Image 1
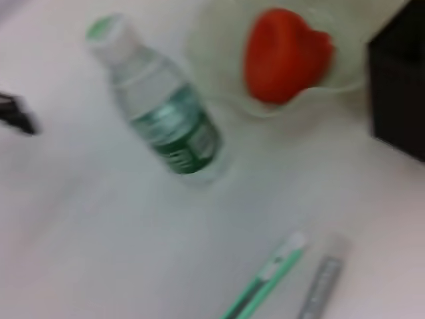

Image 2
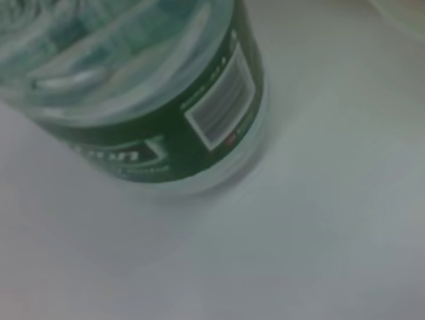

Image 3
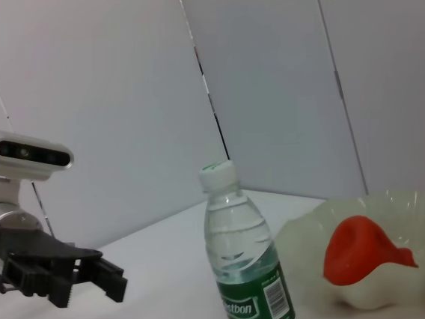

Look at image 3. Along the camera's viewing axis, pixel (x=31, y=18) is 0.843 meters out.
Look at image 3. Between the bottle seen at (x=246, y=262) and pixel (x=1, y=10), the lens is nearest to the bottle seen at (x=246, y=262).
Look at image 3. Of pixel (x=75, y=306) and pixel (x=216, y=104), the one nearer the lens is pixel (x=75, y=306).
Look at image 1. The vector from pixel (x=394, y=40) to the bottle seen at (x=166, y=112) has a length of 0.169 meters.
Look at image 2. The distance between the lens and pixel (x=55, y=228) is 0.235 meters.
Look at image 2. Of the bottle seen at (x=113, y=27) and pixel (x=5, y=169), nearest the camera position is the bottle seen at (x=113, y=27).
